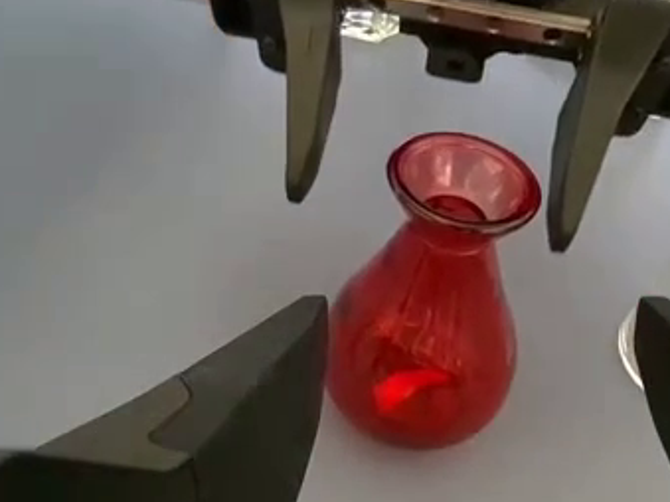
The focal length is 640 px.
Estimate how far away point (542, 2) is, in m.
0.21
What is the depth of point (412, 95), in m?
0.41
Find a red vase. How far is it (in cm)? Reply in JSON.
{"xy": [421, 358], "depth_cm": 18.5}
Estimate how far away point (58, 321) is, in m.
0.23
